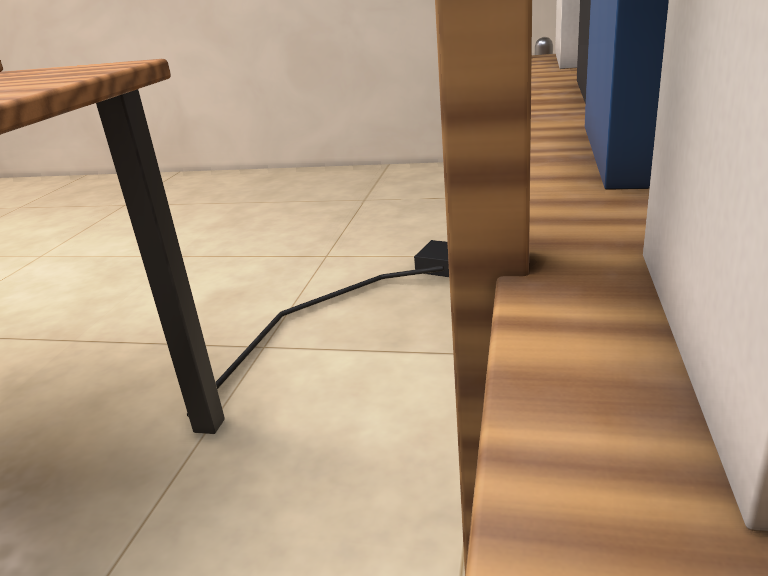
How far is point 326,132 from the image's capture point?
3.199m

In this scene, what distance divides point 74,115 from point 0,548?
290.1 centimetres

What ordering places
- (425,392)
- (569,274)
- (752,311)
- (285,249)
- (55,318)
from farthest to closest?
(285,249)
(55,318)
(425,392)
(569,274)
(752,311)

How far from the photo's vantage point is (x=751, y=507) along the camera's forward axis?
20.1cm

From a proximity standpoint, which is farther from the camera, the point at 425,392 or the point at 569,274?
the point at 425,392

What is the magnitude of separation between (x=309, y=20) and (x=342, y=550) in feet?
8.460

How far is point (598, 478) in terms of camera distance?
0.232 m

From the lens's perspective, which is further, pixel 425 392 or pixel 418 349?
pixel 418 349

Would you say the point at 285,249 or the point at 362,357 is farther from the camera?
the point at 285,249

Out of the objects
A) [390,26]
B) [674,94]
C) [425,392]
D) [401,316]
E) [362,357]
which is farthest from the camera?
[390,26]

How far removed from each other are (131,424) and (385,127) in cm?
210.8

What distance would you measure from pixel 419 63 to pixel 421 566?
2.458m

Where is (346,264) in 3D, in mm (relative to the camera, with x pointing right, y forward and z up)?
(-129, 2135, 81)

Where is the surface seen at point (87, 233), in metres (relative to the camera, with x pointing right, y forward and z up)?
(-1.281, 2.682, 0.235)

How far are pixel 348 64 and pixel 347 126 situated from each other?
0.301 m

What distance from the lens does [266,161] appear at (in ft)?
10.965

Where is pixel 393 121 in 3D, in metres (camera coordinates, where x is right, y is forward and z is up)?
(0.047, 3.102, 0.832)

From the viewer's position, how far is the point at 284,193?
9.608 ft

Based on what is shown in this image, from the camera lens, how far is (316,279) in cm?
205.0

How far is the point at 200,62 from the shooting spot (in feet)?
10.384

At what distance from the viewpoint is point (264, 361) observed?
1.631 metres

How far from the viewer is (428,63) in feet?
9.648

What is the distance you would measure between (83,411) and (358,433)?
27.39 inches
